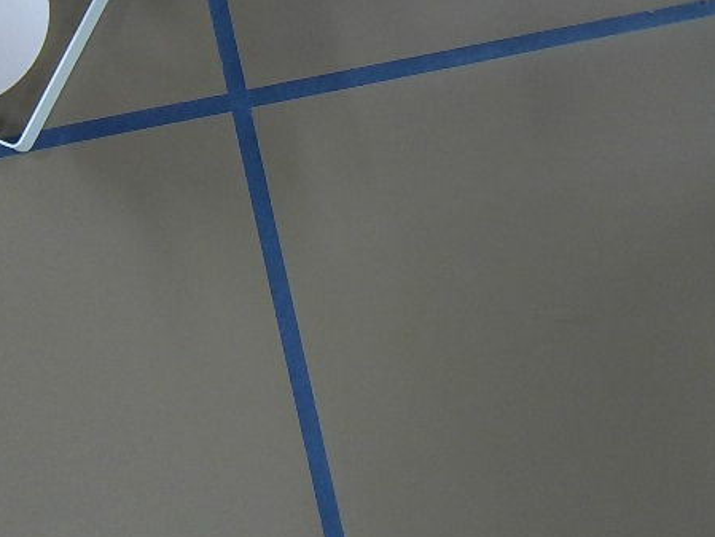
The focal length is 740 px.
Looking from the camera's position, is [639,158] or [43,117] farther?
[639,158]

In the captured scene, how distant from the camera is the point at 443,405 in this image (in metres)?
0.392

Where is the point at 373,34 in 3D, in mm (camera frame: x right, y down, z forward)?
(9, -126, 393)

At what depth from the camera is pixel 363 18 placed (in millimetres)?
392

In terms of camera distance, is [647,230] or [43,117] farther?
[647,230]

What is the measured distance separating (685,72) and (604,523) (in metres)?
0.250

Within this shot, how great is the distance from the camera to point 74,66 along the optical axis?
382 millimetres

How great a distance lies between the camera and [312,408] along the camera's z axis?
38.8 cm

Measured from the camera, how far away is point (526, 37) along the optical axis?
0.398 metres

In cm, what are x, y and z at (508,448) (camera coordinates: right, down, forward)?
(8.0, 9.5, 39.4)

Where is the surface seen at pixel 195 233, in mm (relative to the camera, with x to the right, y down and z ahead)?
(-84, -18, 385)

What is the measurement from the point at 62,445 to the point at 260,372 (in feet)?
0.340

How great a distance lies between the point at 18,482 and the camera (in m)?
0.377

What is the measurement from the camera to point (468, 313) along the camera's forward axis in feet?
1.291

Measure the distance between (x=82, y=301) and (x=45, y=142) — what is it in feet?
0.275

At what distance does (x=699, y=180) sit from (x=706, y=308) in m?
0.070

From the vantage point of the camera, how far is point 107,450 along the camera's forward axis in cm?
38.0

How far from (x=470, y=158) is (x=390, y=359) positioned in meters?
0.115

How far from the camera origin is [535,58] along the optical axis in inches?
15.68

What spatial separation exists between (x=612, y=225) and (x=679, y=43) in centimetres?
11.0
